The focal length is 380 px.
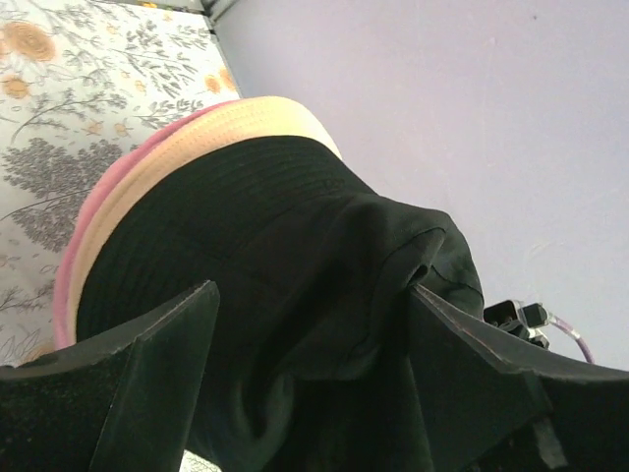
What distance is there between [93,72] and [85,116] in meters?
0.06

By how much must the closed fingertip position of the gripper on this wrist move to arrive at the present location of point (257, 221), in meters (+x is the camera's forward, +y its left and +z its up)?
(0.033, 0.024, 0.028)

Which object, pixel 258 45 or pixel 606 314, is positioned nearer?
pixel 606 314

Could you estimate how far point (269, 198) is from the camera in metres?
0.19

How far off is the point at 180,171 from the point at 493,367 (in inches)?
7.03

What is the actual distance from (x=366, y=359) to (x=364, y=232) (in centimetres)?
4.7

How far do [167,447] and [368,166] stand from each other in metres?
0.53

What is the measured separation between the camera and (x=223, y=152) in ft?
0.68

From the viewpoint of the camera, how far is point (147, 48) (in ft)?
1.53

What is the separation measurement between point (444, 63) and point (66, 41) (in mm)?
434

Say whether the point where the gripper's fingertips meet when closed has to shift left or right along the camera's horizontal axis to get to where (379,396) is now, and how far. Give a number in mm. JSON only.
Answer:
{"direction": "right", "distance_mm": 28}

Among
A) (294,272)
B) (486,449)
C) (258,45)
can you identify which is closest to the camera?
(486,449)

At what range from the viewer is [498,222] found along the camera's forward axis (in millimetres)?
525

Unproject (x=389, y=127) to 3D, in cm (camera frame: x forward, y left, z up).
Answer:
(55.0, -10.6, 16.4)

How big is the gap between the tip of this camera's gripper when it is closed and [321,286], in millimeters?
6

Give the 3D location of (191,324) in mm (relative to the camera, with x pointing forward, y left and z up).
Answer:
(119, 39, -26)

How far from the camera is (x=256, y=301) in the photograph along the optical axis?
16.3 cm

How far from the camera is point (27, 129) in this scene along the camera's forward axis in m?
0.34

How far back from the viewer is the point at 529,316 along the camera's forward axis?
38.8 cm

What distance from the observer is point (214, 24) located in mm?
613

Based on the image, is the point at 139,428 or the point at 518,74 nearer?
the point at 139,428

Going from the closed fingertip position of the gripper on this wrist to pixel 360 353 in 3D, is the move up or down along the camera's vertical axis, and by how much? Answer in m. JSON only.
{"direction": "down", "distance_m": 0.022}

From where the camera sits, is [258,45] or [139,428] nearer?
[139,428]

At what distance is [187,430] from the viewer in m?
0.12

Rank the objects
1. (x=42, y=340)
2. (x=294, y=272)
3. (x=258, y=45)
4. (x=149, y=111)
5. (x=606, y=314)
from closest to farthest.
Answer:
(x=294, y=272)
(x=42, y=340)
(x=149, y=111)
(x=606, y=314)
(x=258, y=45)

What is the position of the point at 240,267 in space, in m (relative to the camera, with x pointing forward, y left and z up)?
(0.174, 0.035, -0.012)

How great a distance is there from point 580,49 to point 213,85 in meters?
0.45
